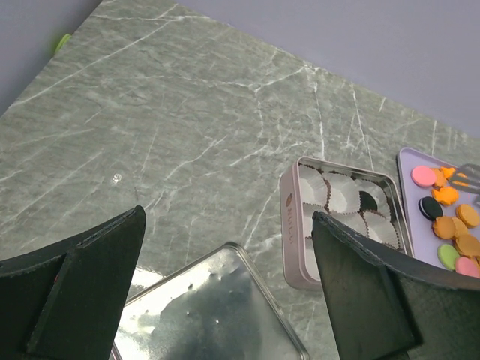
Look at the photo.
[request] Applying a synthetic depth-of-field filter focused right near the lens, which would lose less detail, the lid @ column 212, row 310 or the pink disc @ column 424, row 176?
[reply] the lid
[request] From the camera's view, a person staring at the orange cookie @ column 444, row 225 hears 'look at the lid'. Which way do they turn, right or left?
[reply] left
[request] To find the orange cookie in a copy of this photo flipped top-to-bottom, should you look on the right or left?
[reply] right
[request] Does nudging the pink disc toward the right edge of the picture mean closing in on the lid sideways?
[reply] no
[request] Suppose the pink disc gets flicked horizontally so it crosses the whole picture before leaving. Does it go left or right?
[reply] left
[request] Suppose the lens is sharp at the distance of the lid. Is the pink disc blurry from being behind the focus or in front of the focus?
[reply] behind the focus
